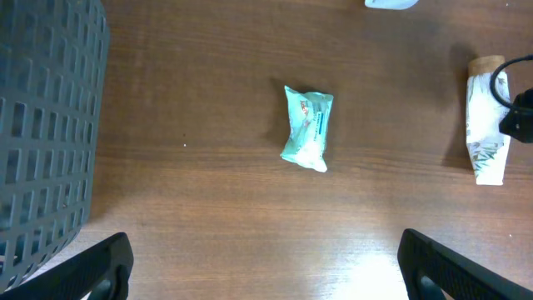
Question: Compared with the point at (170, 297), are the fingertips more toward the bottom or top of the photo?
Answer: top

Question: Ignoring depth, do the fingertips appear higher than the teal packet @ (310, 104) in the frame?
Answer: no

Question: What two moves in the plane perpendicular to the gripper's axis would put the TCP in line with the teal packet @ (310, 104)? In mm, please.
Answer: right: 62 millimetres and down: 43 millimetres

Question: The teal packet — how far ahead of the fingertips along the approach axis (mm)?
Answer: around 320 millimetres

